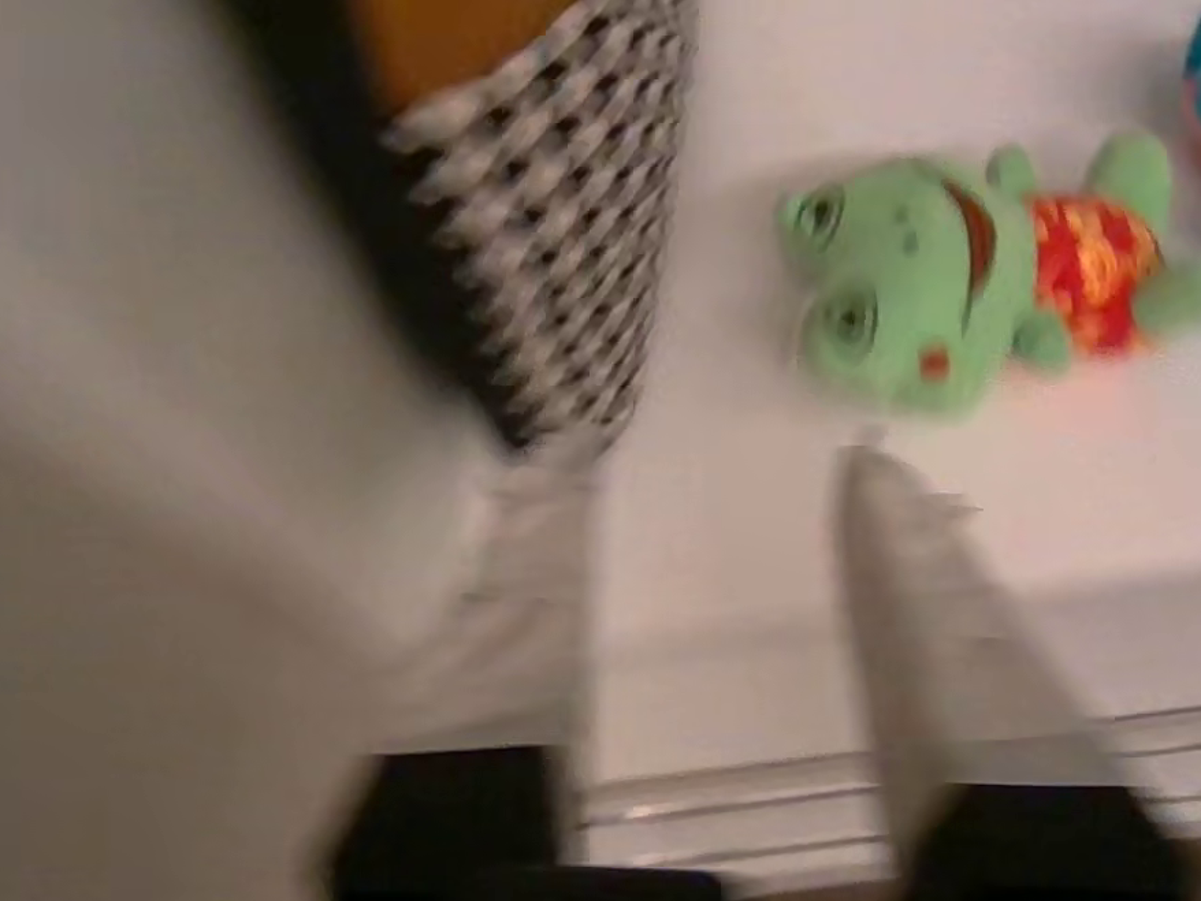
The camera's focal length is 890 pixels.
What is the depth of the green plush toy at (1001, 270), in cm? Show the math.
Real span ≈ 8.9 cm
Opposite edges: (965, 168), (1037, 369)
Span in the image = √((1037 - 965)² + (369 - 168)²) = 214 px
Distance from the camera = focal length × real span / span in the image = 890 × 8.9 / 214 = 37.0 cm
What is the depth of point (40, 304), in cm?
17.4
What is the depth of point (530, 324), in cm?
30.4
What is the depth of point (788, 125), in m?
0.485
